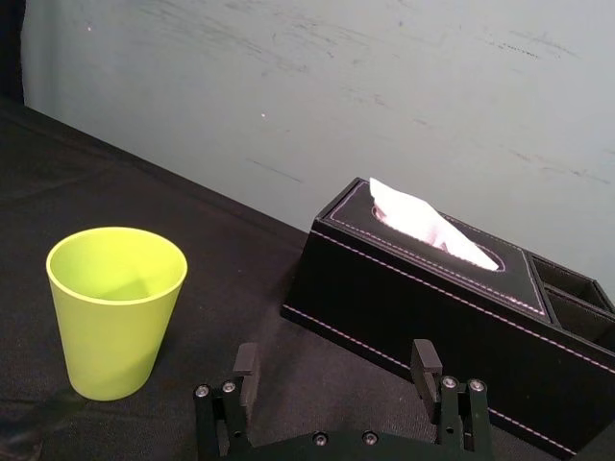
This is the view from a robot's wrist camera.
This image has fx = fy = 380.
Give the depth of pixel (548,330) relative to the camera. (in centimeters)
24.1 cm
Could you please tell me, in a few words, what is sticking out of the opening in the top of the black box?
A white tissue
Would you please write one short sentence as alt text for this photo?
A yellow-green cup and a black tissue box with pale stitching sit on a dark cloth in front of a gripper.
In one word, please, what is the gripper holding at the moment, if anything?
Nothing
